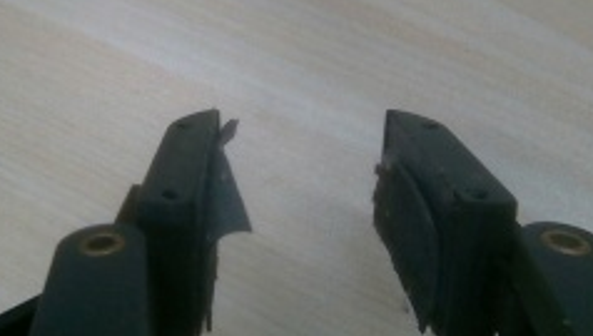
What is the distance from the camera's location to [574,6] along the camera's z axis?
0.15 m

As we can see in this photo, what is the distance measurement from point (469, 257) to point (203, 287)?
0.04 metres

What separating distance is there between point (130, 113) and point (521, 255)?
117 millimetres

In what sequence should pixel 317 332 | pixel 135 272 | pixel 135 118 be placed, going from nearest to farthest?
pixel 135 272, pixel 317 332, pixel 135 118

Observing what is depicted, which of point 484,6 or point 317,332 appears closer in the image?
point 317,332

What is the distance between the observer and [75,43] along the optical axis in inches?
6.43

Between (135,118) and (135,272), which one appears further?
(135,118)

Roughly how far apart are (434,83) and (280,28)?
0.05 metres

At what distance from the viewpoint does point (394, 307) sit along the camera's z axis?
0.441 ft

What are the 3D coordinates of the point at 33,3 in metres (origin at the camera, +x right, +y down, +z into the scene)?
(-0.087, -0.054, 0.169)

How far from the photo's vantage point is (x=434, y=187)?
8.0 cm

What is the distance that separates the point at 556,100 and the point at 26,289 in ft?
0.49

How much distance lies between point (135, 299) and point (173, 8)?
0.12 m

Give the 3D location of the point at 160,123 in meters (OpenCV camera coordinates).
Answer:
(-0.039, -0.013, 0.153)

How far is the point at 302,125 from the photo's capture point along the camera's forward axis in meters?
0.15

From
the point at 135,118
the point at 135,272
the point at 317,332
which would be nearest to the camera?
the point at 135,272

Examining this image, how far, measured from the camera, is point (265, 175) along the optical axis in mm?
146

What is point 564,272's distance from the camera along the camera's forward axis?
0.213 ft

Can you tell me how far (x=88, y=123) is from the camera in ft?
0.51

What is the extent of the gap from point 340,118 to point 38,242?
89mm

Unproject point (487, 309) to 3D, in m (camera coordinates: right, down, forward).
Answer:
(0.026, 0.019, 0.077)

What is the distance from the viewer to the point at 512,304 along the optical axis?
72 millimetres
